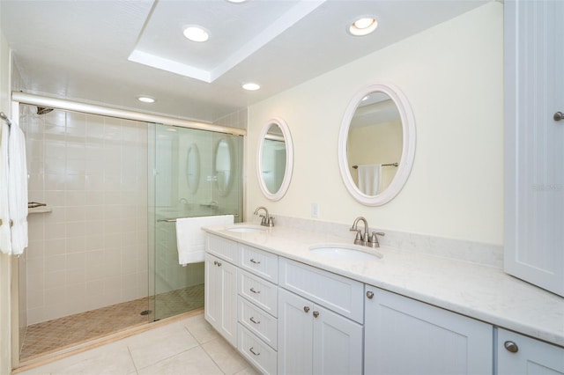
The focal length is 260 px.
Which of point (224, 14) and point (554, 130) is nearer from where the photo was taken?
point (554, 130)

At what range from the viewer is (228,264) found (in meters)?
1.99

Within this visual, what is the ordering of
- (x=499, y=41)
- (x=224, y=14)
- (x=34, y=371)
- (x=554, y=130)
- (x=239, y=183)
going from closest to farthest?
(x=554, y=130) → (x=499, y=41) → (x=224, y=14) → (x=34, y=371) → (x=239, y=183)

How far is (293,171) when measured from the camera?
2.30m

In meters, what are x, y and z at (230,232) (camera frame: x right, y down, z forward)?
(-0.41, 0.36, 2.12)

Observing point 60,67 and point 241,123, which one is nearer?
point 60,67

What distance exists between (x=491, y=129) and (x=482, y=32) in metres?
0.47

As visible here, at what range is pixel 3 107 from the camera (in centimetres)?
153

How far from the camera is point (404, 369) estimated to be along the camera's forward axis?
3.30 ft

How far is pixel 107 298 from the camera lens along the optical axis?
9.30ft

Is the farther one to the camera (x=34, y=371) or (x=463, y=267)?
(x=34, y=371)

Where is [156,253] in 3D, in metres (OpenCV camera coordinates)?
(-1.15, 0.61, 2.42)

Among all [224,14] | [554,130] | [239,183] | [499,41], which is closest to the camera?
[554,130]

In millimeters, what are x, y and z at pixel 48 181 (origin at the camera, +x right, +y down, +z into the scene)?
(-2252, -55, 2535)

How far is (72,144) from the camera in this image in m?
2.67

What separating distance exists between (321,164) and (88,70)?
75.1 inches

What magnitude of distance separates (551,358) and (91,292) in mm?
3461

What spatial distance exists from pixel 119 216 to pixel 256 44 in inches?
94.4

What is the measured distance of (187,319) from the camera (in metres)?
2.46

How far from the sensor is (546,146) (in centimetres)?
92

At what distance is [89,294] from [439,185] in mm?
3340

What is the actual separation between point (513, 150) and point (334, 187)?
41.0 inches

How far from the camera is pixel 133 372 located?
1.77 meters
